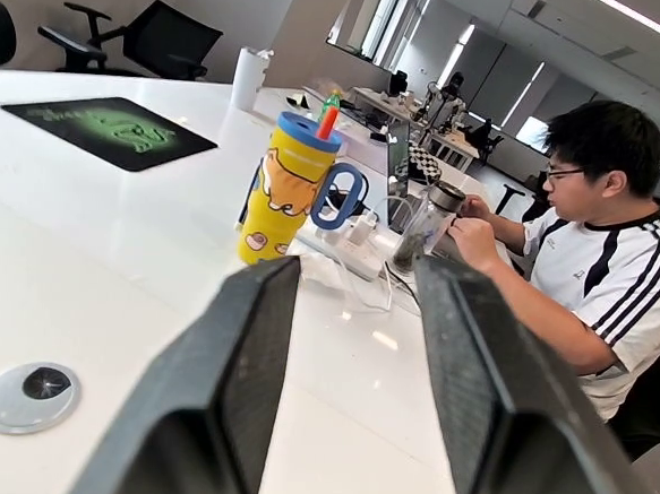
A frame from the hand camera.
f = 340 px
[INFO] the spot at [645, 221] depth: 27.8 inches
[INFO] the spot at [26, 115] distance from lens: 22.1 inches
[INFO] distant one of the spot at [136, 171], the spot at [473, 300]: the spot at [136, 171]
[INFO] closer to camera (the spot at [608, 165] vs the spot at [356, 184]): the spot at [356, 184]
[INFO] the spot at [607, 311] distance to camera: 26.1 inches
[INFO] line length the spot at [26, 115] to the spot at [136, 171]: 7.3 inches
